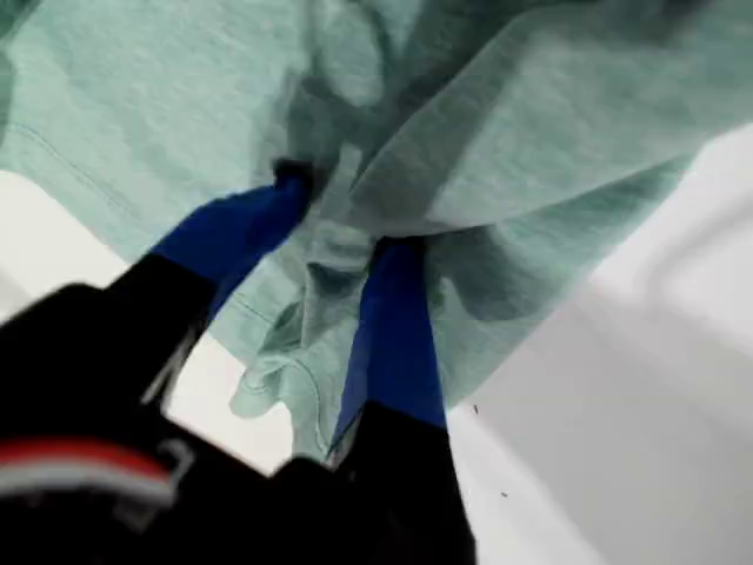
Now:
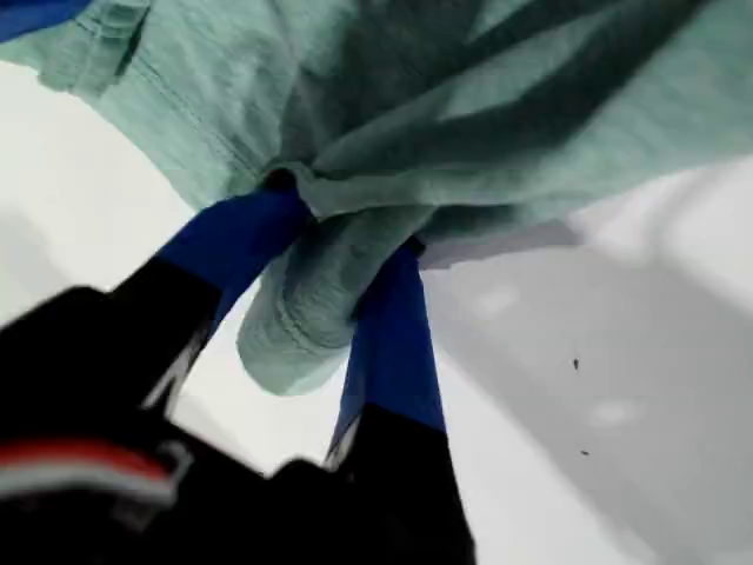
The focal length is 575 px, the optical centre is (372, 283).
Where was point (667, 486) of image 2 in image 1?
[599, 536]
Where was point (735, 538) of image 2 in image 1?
out of view
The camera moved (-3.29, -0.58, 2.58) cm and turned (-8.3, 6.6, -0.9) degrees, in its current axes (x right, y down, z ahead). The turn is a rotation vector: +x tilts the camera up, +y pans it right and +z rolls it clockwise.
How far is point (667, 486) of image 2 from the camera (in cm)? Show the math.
Match in image 1: (599, 536)
Lens distortion: small
Without the rotation = (599, 536) rotated by (8.3, -6.6, 0.9) degrees = (513, 437)
Parallax in x = 513 - 667 = -154 px
Pixels from centre = 513 - 372 = 141 px
Depth = (focal length × move right - pixels from centre × move ahead) / parallax = (575 × (-3.29) - 141 × 2.58) / (-154) = (-1891.75 - 363.78) / (-154) = -2255.53 / (-154) = 14.6 cm
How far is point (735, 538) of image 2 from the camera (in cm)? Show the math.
Match in image 1: out of view, so can't triangulate
Estimated depth ≈ 14.8 cm
